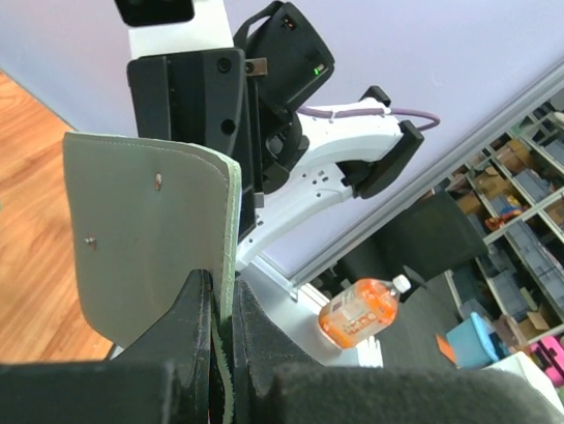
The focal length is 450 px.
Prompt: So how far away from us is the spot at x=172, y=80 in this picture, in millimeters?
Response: 231 mm

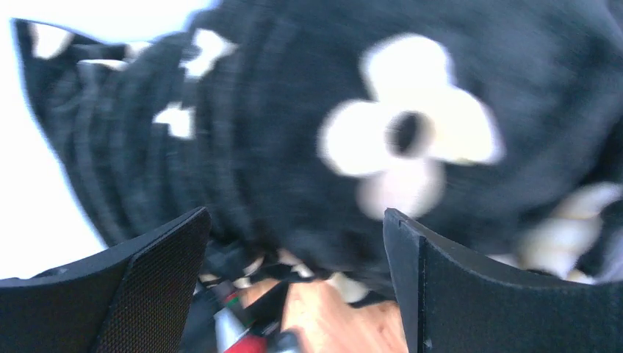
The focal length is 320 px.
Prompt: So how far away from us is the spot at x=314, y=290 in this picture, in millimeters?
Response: 418 mm

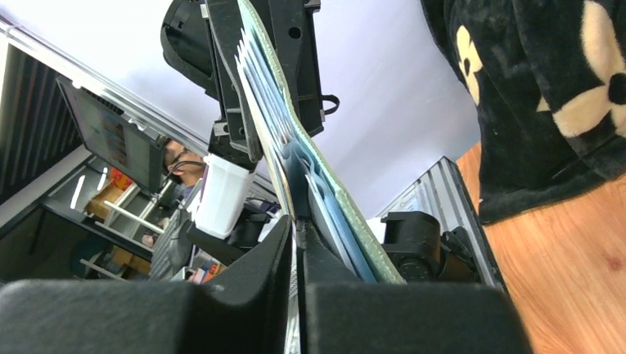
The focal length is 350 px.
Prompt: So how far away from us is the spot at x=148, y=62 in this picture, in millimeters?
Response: 695 mm

